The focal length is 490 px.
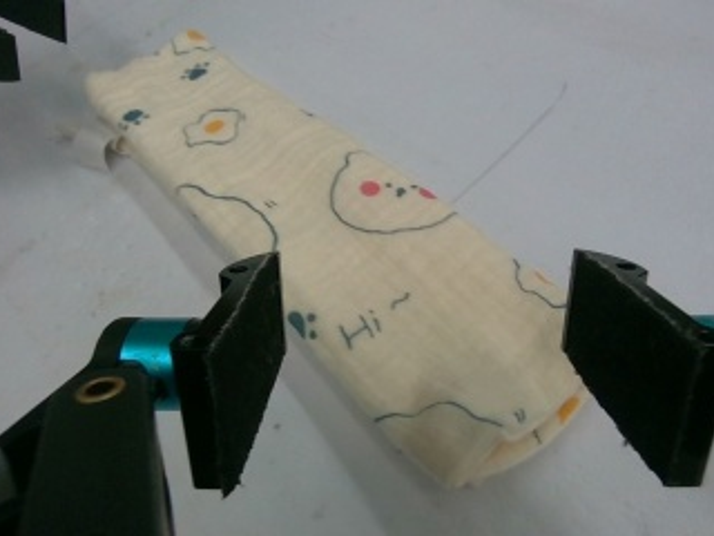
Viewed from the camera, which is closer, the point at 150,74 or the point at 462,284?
the point at 462,284

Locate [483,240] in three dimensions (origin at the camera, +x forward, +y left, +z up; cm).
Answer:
(16.6, -4.4, 1.0)

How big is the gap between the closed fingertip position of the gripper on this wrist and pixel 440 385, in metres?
0.036

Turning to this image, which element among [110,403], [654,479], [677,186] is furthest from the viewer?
[677,186]

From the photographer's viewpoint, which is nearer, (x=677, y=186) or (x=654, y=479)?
(x=654, y=479)

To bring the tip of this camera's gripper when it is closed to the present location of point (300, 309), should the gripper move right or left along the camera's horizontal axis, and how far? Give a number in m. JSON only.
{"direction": "left", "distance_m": 0.032}

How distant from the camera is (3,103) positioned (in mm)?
340

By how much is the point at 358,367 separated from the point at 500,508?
0.187 ft

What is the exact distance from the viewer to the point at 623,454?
0.448ft

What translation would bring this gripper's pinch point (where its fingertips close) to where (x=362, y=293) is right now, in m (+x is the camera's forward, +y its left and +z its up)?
(0.049, 0.011, -0.002)

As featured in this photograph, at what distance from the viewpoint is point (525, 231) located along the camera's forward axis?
0.185 metres

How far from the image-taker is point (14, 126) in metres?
0.319

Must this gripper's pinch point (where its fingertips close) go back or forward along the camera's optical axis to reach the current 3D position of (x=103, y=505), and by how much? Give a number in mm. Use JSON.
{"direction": "back", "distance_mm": 64}

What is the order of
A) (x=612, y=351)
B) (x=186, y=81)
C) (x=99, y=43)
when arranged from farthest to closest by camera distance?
(x=99, y=43) → (x=186, y=81) → (x=612, y=351)

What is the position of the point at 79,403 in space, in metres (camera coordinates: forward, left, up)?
(0.063, 0.035, -0.017)

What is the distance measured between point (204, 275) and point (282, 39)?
0.566 feet

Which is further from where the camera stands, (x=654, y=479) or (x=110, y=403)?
(x=654, y=479)

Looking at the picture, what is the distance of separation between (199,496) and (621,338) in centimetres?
13.9

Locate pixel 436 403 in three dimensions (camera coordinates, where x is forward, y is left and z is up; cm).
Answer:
(13.0, -2.1, -3.6)

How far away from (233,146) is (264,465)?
136mm

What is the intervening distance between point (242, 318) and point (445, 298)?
0.089 m

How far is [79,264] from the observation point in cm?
23.4

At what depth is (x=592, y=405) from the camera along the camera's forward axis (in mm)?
145

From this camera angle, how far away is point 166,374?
2.88 inches

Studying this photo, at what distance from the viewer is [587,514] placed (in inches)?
5.15

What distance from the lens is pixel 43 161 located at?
289 mm

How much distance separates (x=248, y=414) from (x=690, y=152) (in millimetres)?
197
